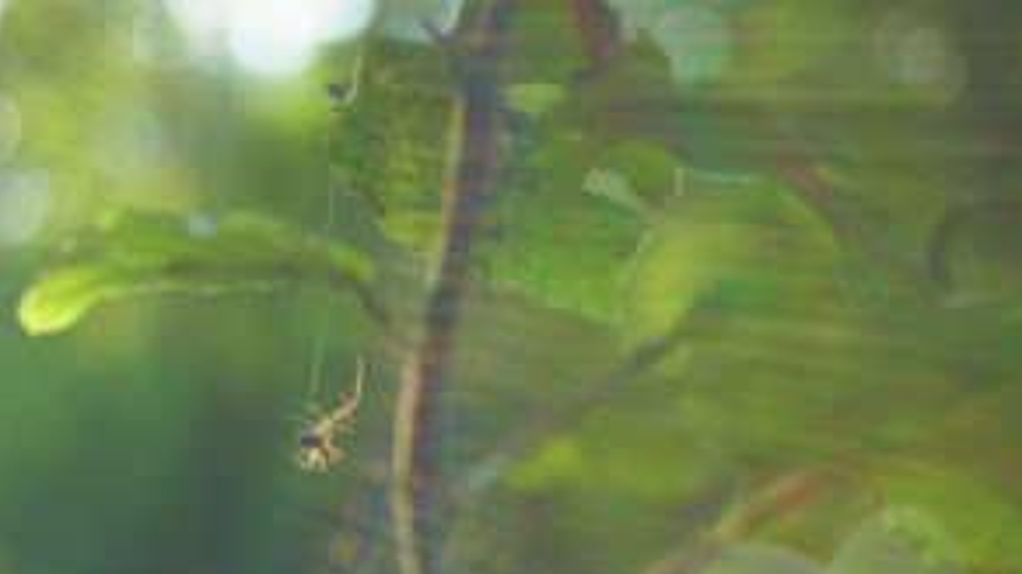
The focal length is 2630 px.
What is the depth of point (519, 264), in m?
0.364
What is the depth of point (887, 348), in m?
0.356
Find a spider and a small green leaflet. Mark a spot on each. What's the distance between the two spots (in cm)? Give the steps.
Spider: pixel (327, 428), depth ≈ 38.0 cm
Small green leaflet: pixel (183, 264), depth ≈ 35.6 cm
Gap in the image plane ≈ 2.9 cm
Depth gap = 38.0 - 35.6 = 2.4 cm
Total distance = √(gap in the image plane² + depth gap²) = √(2.9² + 2.4²) = 3.8 cm
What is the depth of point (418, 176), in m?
0.362
